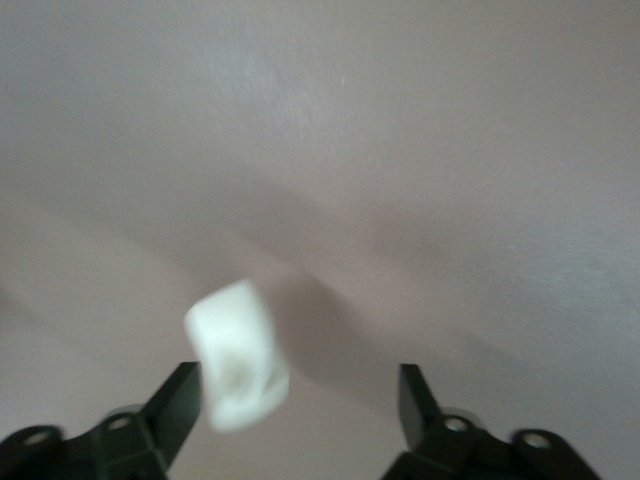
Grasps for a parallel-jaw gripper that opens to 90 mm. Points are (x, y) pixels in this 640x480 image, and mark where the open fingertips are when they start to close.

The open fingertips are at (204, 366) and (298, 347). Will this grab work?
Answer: Yes

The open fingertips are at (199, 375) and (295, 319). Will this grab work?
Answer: Yes

